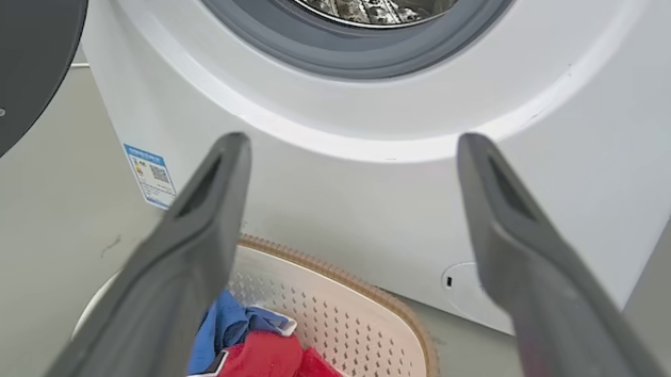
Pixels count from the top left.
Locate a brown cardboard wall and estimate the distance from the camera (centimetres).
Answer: No brown cardboard wall visible.
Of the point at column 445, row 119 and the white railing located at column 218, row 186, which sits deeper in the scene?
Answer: Not in view.
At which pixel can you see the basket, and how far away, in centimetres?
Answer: column 358, row 322, 54.6 cm
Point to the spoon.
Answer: No spoon in view.
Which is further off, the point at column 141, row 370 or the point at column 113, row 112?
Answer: point at column 113, row 112
